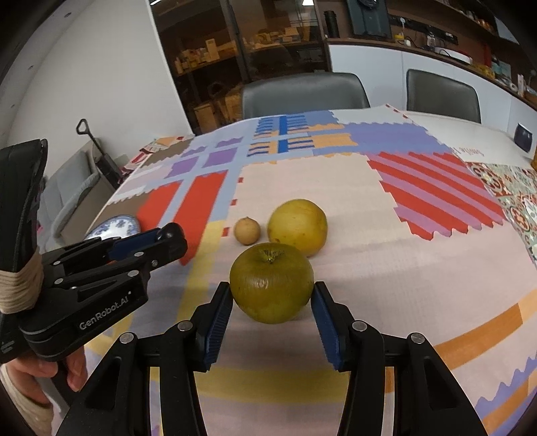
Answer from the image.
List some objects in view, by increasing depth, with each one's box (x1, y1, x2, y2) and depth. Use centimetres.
- yellow round fruit: [230, 242, 313, 324]; 10.1 cm
- yellow round fruit: [267, 199, 328, 257]; 15.2 cm
- yellow round fruit: [234, 217, 261, 245]; 18.8 cm
- gray chair: [242, 72, 370, 119]; 48.2 cm

